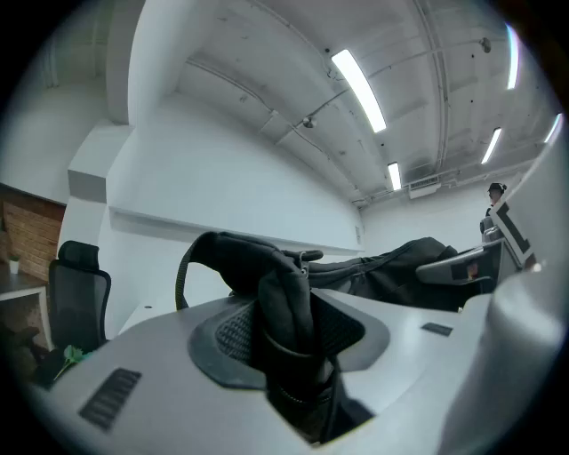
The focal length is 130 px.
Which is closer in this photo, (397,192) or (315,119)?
(315,119)

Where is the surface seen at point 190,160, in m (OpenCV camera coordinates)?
(-0.886, -0.620, 1.040)

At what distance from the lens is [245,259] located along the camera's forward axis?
0.328 ft

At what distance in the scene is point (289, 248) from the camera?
6.131 ft

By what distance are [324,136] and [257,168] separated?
1.461m

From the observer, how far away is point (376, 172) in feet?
9.420

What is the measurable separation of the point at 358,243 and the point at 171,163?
4335 mm

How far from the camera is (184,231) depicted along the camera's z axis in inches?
39.69

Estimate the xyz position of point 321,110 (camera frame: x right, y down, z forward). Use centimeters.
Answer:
(48.6, -153.1, 142.0)

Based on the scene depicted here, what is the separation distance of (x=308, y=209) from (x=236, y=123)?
1.669 m

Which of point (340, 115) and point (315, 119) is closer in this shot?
point (315, 119)

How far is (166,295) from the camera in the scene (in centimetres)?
78.9

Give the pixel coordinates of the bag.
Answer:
(286, 293)

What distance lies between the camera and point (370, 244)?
3978 mm

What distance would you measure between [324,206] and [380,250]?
2.763 metres

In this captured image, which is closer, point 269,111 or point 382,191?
point 269,111

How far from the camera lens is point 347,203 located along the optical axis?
11.830 feet

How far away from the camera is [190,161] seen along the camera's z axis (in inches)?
40.94
